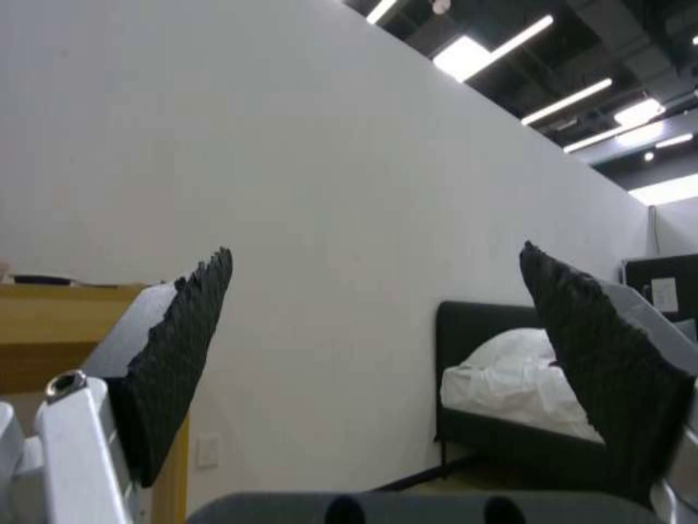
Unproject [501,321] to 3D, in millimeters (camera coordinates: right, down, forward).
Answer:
(1147, 325, 2664)

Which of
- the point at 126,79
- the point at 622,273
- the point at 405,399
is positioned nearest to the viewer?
the point at 126,79

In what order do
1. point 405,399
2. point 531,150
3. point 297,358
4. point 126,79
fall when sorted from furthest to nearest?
point 531,150 > point 405,399 > point 297,358 > point 126,79

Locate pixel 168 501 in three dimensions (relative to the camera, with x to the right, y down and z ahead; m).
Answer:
(-0.534, 0.526, 1.043)

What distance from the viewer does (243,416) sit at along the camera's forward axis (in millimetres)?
1562

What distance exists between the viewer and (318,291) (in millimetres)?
1842

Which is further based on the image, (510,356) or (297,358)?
(510,356)

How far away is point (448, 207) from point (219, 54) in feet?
5.345

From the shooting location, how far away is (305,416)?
68.36 inches

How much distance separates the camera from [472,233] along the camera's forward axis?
104.66 inches

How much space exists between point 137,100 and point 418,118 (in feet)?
5.451

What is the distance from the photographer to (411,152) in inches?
91.68

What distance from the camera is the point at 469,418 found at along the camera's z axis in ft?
6.904

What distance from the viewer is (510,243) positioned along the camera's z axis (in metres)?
2.946

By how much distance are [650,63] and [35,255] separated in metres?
7.370

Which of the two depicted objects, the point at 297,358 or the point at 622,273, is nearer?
the point at 297,358

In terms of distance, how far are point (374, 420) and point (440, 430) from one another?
545mm

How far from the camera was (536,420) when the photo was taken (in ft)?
5.920

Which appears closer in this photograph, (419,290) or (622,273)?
(419,290)

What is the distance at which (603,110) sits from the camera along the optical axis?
6293 mm

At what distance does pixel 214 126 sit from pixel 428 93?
5.009 ft

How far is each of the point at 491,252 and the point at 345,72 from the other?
5.108 feet

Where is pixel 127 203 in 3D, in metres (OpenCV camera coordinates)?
(-0.859, -0.176, 1.371)
